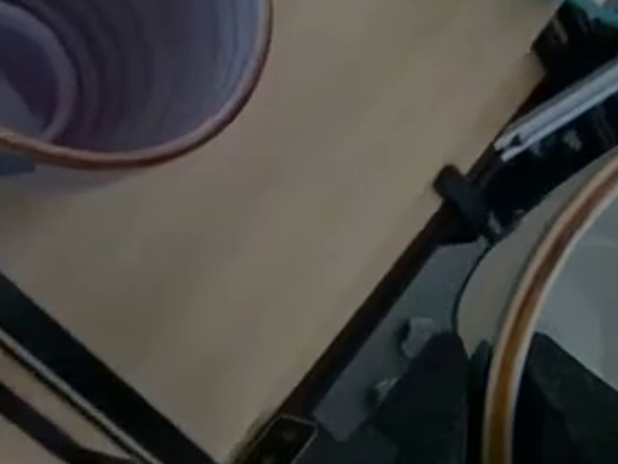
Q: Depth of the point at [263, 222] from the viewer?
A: 30.4 cm
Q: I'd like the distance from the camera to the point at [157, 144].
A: 16.6 cm
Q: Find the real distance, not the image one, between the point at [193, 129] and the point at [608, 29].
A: 50.7 cm
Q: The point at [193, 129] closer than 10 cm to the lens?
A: Nope
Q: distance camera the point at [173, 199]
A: 28.3 cm
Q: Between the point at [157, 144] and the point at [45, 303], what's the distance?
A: 11.1 cm
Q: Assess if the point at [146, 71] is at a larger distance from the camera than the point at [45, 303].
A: Nope
